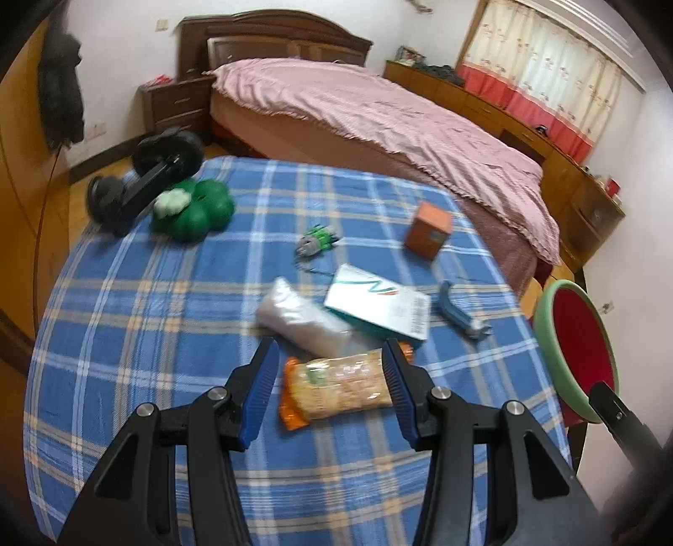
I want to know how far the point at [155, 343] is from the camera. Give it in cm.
It's roughly 16.3 centimetres from the lens.
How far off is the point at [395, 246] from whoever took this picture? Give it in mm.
Roughly 293 millimetres.
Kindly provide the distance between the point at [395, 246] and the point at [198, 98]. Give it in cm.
Straight line: 163.2 centimetres.
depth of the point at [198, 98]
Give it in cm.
Roughly 113.9 centimetres from the viewpoint.
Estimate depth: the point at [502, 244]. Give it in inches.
The point at [502, 244] sits about 26.1 inches away.
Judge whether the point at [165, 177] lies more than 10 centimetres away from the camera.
Yes
